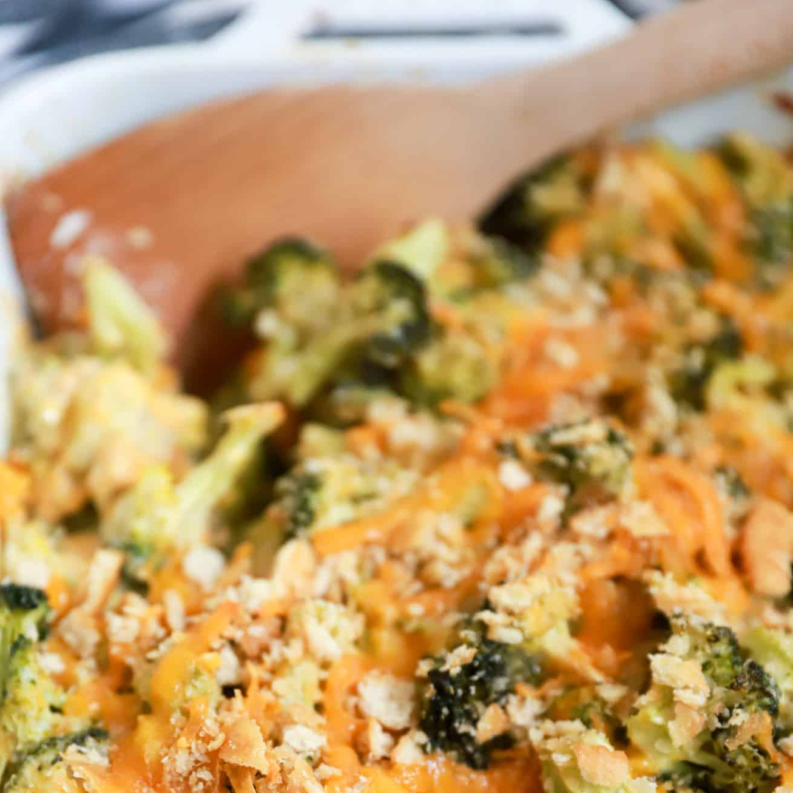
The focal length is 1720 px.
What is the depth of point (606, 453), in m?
0.366
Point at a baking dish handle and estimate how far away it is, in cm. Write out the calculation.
Location: (403, 15)
Edges: (182, 15), (620, 15)
Size in pixels = 620 - 182 = 438 px
True size ~ 11.9 cm
Distance = focal length * true size / size in pixels = 1720 * 11.9 / 438 = 46.7 cm
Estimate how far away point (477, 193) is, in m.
0.477
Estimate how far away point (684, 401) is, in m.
0.414
